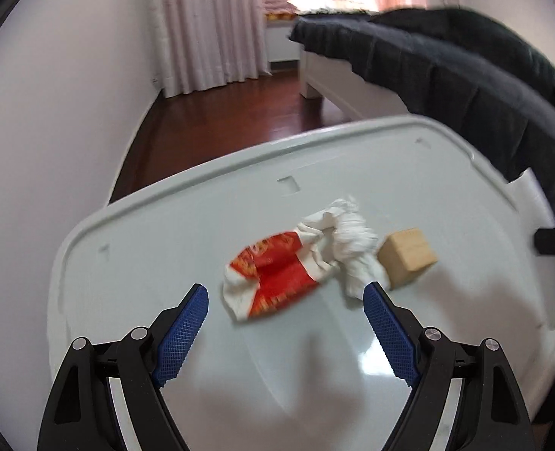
Work out which of the spot at pixel <331, 208> and the spot at pixel <323, 181> is closer to the camera. The spot at pixel <331, 208>
At what distance from the camera does the spot at pixel <147, 141> appear? Around 43.2 inches
For the spot at pixel <224, 223> and the spot at pixel <449, 154>, whose distance to the camera is larger? The spot at pixel <449, 154>
Estimate the camera's range to the spot at pixel <401, 195>. Around 9.1 inches
In three-dimensional space, how far apart are the spot at pixel <238, 114> and the spot at pixel <147, 141>? Around 21.1 inches
the camera and the spot at pixel <238, 114> more than 100 inches apart? True or false? False
how far is it the spot at pixel <331, 208> to the spot at pixel <449, 154> Around 10.0 inches
